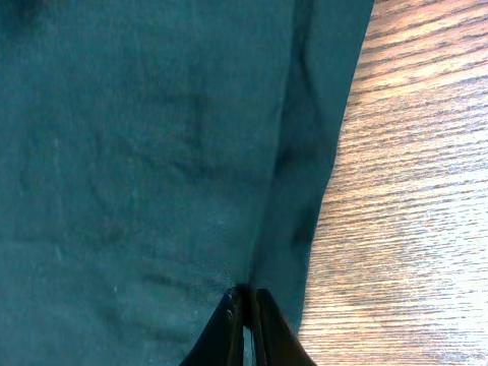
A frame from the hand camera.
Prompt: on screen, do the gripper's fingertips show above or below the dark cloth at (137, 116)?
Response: In the image, the gripper's fingertips are below the dark cloth at (137, 116).

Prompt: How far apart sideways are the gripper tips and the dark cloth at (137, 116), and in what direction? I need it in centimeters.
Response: About 4.3 cm left, I think.

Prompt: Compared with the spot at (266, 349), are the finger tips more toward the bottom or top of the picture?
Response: The finger tips are nearer the top of the picture than the spot at (266, 349).

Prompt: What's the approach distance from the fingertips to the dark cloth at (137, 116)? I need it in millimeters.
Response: Something like 48 mm.

